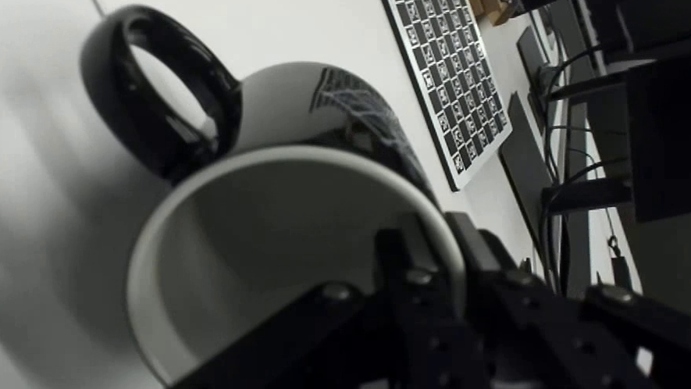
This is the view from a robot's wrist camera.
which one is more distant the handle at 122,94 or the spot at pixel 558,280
the spot at pixel 558,280
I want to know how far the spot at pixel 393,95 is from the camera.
approx. 0.459 meters
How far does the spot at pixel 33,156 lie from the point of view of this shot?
approx. 0.175 meters
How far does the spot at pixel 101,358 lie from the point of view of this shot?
approx. 0.178 meters
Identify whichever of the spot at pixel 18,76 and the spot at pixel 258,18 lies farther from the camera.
the spot at pixel 258,18
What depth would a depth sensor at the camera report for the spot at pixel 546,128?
approx. 1.038 meters
